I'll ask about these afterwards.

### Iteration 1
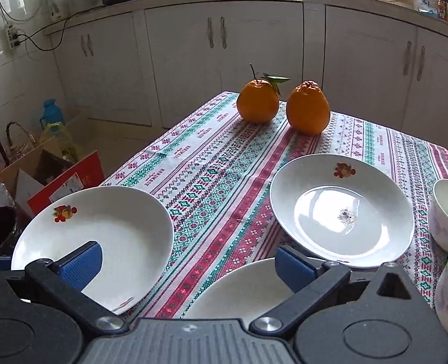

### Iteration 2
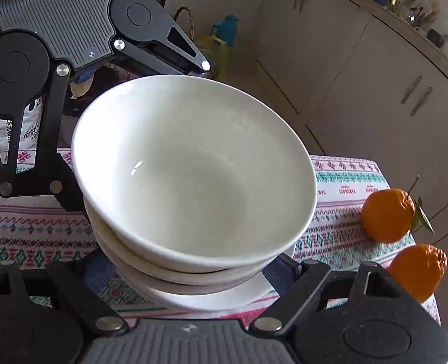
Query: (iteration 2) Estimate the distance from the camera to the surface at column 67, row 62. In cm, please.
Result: 11.9 cm

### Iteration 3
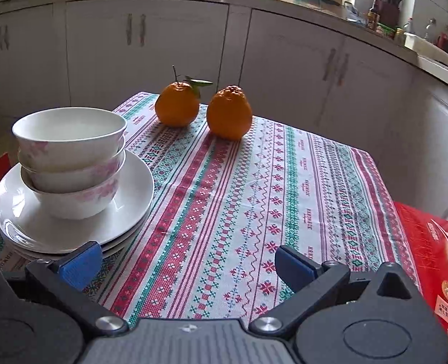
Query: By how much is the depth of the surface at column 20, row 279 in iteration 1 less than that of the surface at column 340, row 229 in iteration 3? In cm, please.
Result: 27.8 cm
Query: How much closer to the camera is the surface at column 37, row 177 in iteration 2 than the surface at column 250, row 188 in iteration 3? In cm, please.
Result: 26.5 cm
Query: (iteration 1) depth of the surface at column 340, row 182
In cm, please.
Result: 34.6 cm
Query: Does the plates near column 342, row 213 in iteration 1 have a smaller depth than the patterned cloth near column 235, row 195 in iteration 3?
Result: Yes
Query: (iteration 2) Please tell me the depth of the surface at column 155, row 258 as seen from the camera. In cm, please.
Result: 8.1 cm
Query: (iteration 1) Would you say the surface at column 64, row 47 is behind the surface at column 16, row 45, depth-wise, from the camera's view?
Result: Yes
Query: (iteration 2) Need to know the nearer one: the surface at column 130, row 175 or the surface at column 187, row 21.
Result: The surface at column 130, row 175
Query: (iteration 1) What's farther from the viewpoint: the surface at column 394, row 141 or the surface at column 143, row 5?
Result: The surface at column 143, row 5
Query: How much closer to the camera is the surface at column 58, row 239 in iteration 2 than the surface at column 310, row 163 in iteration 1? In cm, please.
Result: 14.3 cm
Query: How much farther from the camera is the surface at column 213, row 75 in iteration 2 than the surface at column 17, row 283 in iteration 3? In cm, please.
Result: 113.0 cm
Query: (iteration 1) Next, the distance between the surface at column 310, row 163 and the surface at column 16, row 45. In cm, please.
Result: 177.1 cm
